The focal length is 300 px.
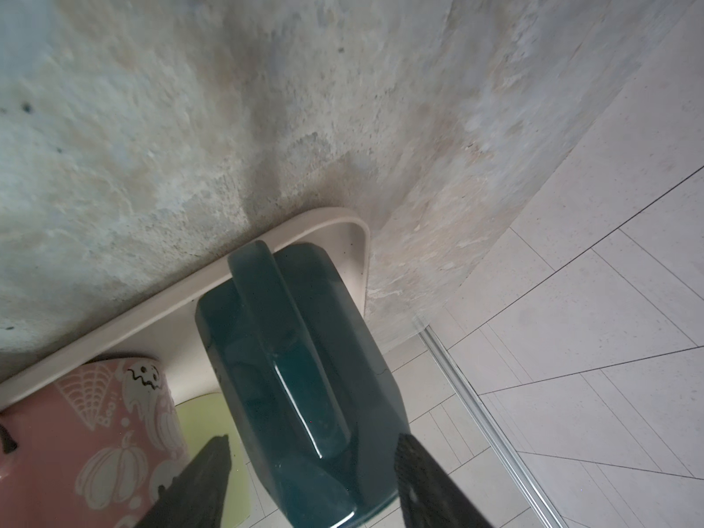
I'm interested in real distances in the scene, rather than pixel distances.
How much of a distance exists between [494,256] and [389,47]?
46.8cm

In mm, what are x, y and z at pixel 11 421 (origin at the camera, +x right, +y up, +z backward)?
(-140, -60, -100)

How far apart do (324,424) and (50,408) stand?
0.395ft

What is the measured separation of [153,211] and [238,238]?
0.127 feet

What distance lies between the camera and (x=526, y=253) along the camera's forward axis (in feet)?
1.496

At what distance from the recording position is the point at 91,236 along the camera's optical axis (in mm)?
86

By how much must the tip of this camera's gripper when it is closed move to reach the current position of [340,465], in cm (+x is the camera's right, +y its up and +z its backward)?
(0.8, -1.6, -1.8)

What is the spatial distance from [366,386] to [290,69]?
110 mm

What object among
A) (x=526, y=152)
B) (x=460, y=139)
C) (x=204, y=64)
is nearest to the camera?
(x=204, y=64)

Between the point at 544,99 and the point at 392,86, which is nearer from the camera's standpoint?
the point at 392,86

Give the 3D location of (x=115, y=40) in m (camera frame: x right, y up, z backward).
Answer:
(-0.051, 0.045, -0.060)

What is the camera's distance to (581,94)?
0.715 ft

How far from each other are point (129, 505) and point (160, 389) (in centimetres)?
5.8

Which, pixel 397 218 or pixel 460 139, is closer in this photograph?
pixel 460 139

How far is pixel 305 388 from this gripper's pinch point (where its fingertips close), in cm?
1.8

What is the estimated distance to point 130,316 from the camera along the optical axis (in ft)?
0.370

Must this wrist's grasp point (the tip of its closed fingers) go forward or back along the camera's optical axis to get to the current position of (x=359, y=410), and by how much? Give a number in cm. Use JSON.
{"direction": "forward", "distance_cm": 2.7}

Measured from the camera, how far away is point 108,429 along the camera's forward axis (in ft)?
0.385

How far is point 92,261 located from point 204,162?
0.172ft

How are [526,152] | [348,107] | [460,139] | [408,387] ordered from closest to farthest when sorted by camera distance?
[348,107], [460,139], [526,152], [408,387]

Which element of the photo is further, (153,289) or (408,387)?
(408,387)

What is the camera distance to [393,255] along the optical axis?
25.6 cm

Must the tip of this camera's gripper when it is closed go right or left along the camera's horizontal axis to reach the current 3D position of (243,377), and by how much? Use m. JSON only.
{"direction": "left", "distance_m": 0.034}

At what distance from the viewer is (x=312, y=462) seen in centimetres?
10.9

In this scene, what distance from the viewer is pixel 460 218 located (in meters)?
0.280

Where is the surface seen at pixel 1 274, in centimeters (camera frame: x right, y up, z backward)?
(-10.9, -0.3, -7.7)

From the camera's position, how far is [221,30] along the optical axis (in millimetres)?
71
